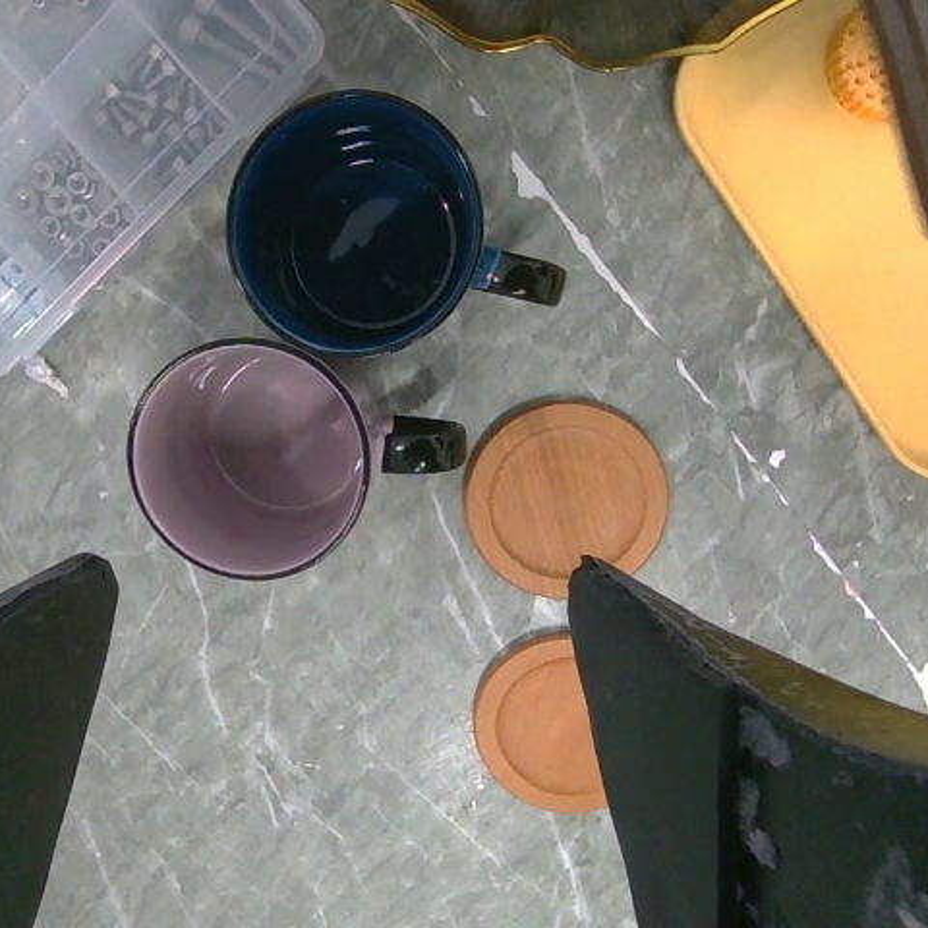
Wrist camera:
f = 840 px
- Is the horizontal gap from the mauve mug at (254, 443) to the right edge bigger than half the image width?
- Yes
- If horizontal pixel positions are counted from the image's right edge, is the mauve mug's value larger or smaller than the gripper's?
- Larger
